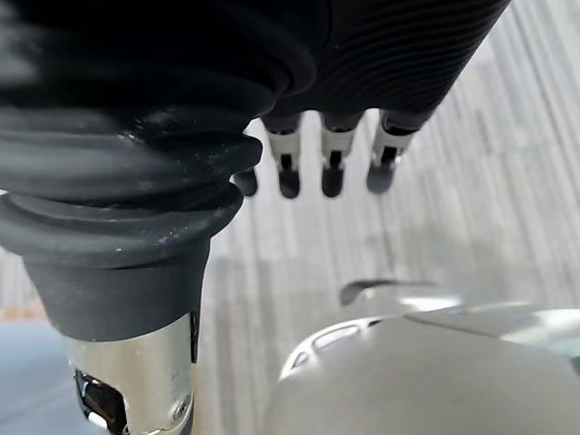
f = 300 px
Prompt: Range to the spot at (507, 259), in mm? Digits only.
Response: 529

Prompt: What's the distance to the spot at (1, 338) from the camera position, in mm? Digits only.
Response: 353

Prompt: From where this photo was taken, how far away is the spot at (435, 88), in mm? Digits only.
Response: 82

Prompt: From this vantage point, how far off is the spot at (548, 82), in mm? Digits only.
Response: 551

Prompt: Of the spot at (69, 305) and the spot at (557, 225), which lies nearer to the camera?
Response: spot at (69, 305)

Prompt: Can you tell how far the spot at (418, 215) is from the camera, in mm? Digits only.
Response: 577

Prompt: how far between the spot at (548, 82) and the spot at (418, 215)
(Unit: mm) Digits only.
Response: 339

